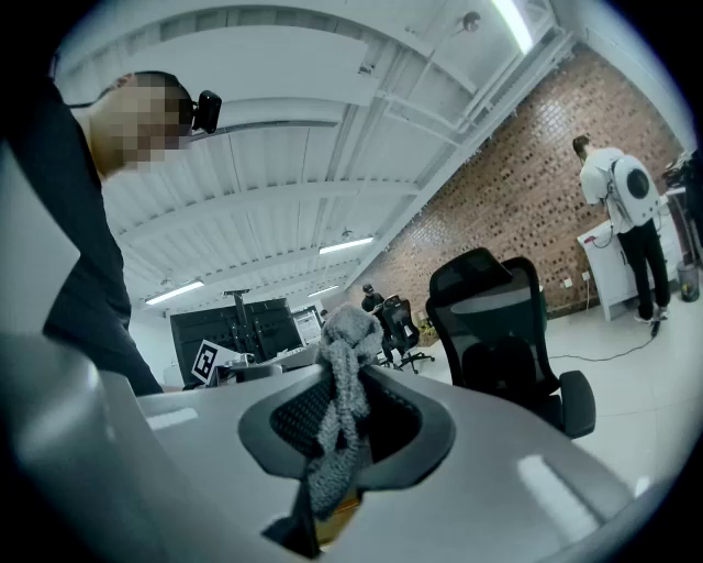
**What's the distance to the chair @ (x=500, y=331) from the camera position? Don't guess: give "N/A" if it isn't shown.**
about 0.53 m

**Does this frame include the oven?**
no

